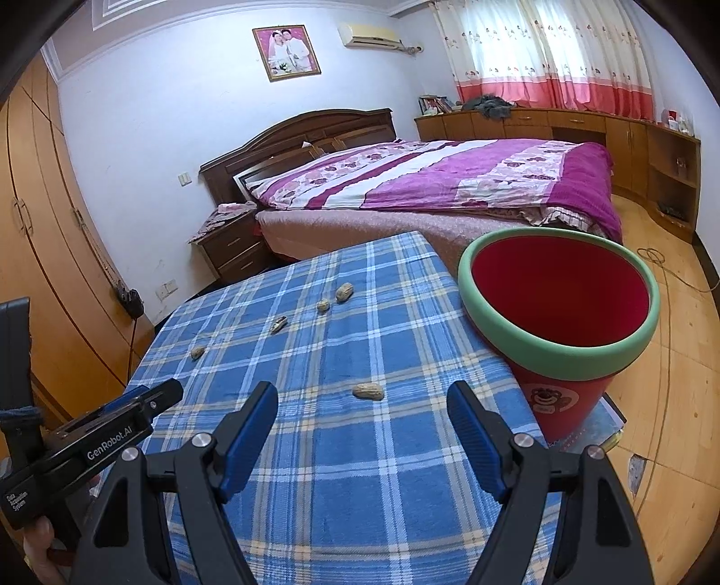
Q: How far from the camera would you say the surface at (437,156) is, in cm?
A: It's about 147.9 cm away.
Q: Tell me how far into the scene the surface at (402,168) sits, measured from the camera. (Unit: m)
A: It's 1.395 m away.
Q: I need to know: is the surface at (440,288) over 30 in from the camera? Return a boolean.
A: False
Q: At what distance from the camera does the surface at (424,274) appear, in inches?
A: It's about 14.6 in away.
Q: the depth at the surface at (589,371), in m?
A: 0.165 m, roughly.
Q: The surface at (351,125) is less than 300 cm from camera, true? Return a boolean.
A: True
